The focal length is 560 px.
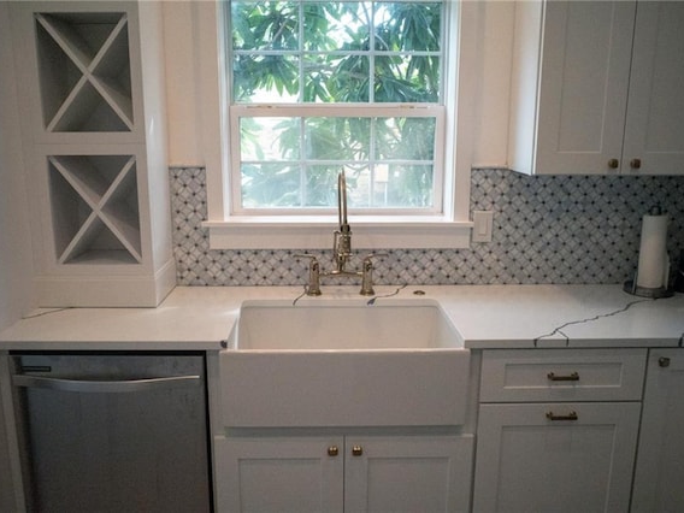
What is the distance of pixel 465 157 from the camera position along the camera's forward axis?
2.14 metres

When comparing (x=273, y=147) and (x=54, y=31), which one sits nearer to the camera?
(x=54, y=31)

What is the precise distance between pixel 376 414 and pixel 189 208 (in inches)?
41.6

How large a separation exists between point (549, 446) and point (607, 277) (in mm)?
836

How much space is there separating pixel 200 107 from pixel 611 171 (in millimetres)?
1459

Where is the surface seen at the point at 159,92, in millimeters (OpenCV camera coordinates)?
(-645, -581, 1965)

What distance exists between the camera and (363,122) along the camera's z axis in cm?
221

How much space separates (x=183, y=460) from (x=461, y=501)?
0.88 meters

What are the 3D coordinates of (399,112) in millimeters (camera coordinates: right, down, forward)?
(224, -564, 2201)

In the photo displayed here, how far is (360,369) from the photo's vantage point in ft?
5.41

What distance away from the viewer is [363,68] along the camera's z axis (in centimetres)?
219

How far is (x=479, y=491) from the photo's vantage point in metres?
1.77

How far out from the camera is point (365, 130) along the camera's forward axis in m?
2.22

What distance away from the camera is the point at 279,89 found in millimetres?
2179

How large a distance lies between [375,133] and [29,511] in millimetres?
1765

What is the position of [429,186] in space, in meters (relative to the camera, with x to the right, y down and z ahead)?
(0.36, -0.29, 2.29)

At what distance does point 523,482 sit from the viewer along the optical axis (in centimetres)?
177

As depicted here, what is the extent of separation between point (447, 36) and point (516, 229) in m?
0.79

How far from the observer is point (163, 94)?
2.01m

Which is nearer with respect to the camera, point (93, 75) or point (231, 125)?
point (93, 75)
